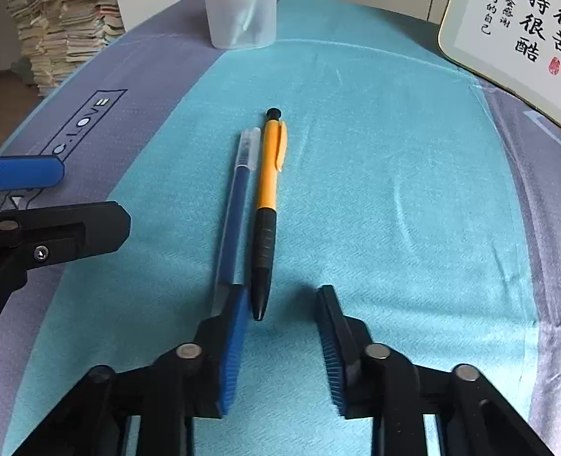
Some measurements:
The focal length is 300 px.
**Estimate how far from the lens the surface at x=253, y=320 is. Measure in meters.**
0.123 meters

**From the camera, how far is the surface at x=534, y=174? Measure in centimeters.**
16.9 centimeters

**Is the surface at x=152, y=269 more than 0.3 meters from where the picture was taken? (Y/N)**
N

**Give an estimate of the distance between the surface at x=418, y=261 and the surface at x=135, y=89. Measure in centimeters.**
24.8 centimeters

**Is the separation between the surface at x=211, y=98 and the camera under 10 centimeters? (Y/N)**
N

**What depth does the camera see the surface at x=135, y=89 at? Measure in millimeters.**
218 millimeters

